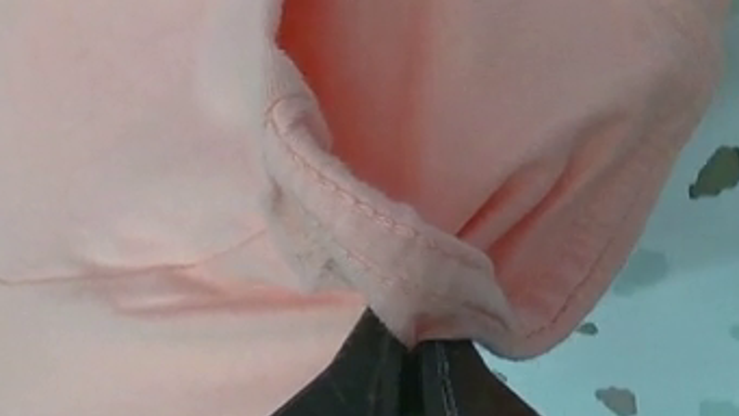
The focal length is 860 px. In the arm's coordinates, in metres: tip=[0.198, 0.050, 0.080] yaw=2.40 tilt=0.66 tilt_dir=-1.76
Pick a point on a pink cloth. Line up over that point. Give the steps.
Pink cloth: at (174, 24)
Spot straight below the gripper: (477, 248)
Offset right in the image ≈ -0.096 m
Offset up in the image ≈ 0.040 m
Image right, in the arm's axes = (cos(yaw), sin(yaw)) = (cos(2.40), sin(2.40)) = (-0.737, 0.675)
Image up, in the arm's axes = (-sin(yaw), cos(yaw)) = (-0.675, -0.737)
Move = offset right × image right + offset up × image up = -0.096 × (-0.737, 0.675) + 0.040 × (-0.675, -0.737) = (0.044, -0.094) m
Goal = tip + move = (0.198, 0.050) + (0.044, -0.094) = (0.242, -0.044) m
Distance to move = √(0.044² + (-0.094)²) = 0.104 m
Lined up to begin with (within 0.02 m)? 0.104 ≥ 0.02, so no
